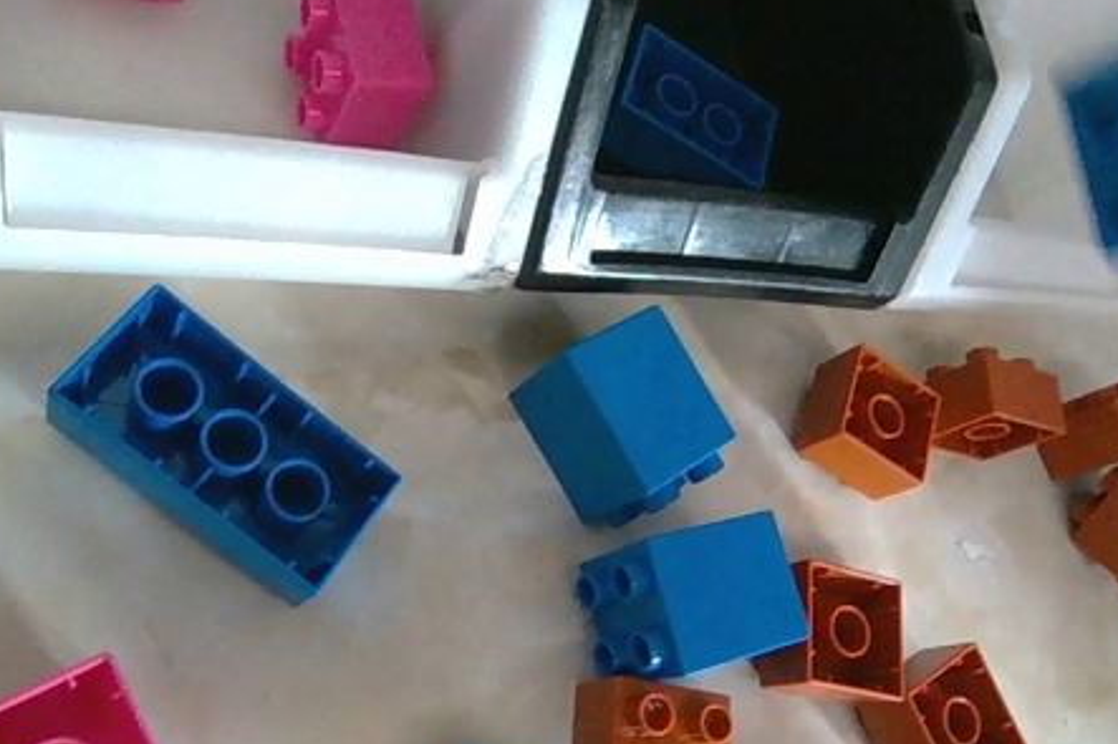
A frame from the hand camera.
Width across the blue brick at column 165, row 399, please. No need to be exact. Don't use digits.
Three centimetres
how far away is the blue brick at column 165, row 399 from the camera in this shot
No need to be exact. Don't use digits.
Twenty centimetres
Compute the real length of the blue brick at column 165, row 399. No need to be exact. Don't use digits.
Six centimetres
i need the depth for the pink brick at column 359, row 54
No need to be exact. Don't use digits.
Twenty-two centimetres
